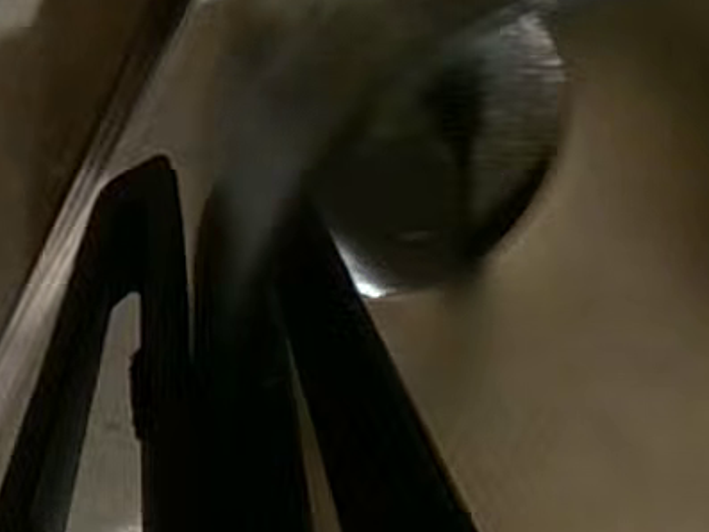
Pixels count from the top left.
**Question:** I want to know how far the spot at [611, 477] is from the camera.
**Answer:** 17.2 centimetres

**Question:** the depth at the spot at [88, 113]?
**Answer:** 45.3 centimetres

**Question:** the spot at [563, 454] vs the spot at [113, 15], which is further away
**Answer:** the spot at [113, 15]

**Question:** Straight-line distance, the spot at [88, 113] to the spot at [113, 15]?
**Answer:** 4.1 centimetres

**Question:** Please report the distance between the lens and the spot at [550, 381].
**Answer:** 18.4 centimetres

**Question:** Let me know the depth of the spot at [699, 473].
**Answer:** 16.5 centimetres

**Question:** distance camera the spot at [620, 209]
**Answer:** 18.4 centimetres

